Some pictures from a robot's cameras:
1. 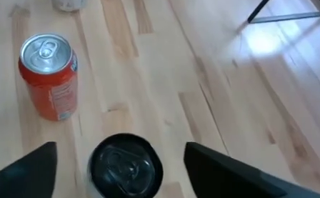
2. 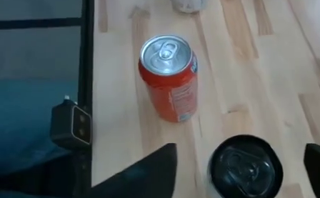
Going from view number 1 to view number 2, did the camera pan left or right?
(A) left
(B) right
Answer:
(A)
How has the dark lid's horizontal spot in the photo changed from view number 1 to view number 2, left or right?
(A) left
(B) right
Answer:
(B)
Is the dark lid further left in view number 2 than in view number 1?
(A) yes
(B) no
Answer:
(B)
